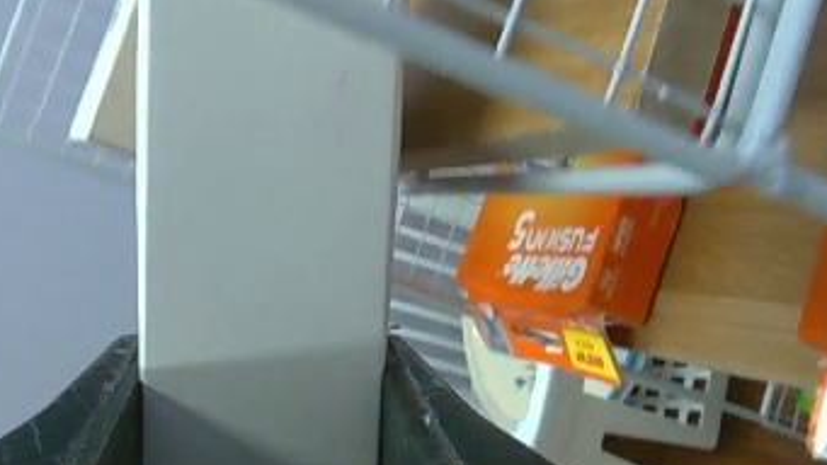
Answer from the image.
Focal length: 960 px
The orange box at (559, 267) is positioned to the gripper's right.
Only counting the approach direction, the orange box at (559, 267) is forward of the fingertip plane by 134 mm.
